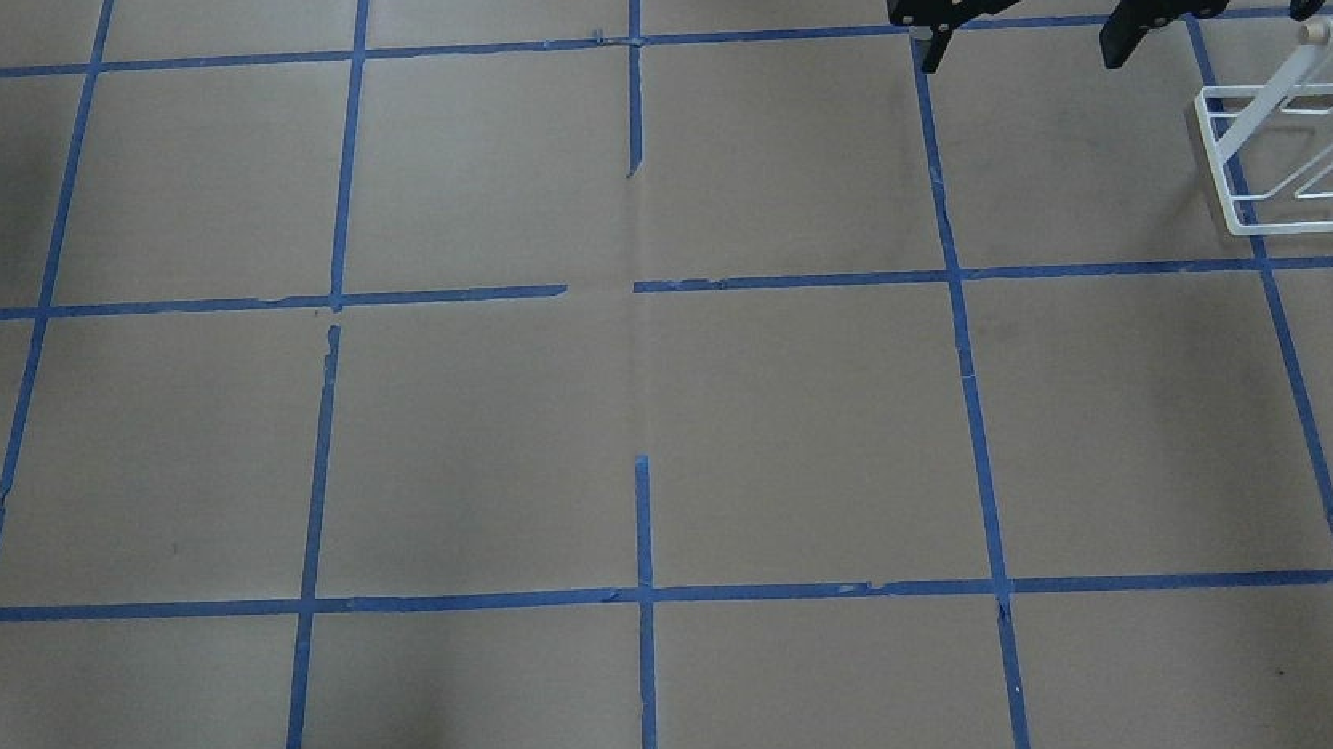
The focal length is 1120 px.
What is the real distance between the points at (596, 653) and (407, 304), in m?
0.308
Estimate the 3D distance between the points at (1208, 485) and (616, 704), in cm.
44.7
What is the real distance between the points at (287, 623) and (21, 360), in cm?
31.1
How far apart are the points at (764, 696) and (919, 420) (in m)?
0.231
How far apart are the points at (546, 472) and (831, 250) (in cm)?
28.5
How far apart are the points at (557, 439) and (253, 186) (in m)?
0.347
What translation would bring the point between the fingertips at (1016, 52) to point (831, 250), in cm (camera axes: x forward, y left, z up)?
32.9, 2.9, -8.3
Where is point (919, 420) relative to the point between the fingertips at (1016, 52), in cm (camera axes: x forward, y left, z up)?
27.1, -2.5, -21.2
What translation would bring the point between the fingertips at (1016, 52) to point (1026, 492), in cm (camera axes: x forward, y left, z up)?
24.1, -9.4, -26.0
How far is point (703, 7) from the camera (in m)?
0.990
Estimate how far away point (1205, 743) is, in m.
0.726
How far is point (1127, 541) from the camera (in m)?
0.782
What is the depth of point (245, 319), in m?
0.891
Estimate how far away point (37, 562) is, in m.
0.819
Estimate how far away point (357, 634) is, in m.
0.782
